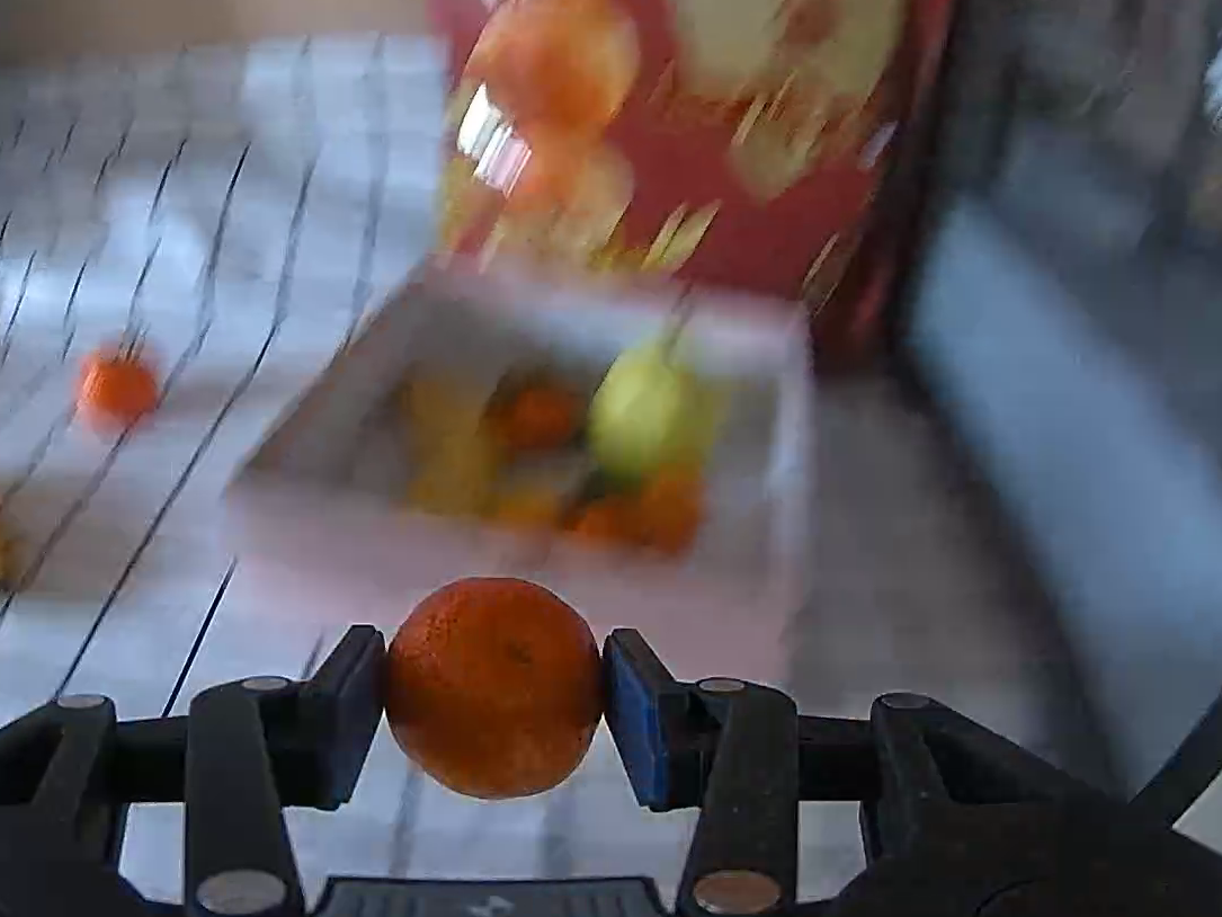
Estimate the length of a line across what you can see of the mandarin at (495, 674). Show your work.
Actual span ≈ 3.3 cm
Opposite edges: (495, 578), (495, 800)
Span in pixels = 800 - 578 = 222 px
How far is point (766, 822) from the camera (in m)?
0.064
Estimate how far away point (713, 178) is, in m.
0.391
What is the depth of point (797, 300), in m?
0.419
